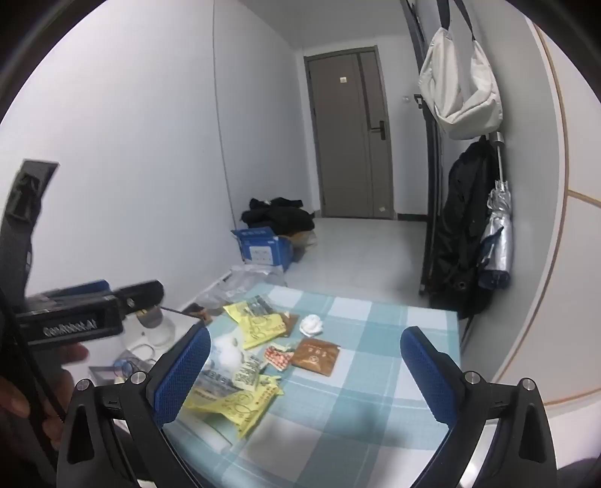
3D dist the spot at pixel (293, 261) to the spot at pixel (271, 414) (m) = 1.44
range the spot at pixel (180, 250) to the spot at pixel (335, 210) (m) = 1.94
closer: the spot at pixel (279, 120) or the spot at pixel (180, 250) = spot at pixel (180, 250)
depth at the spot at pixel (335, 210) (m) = 2.64
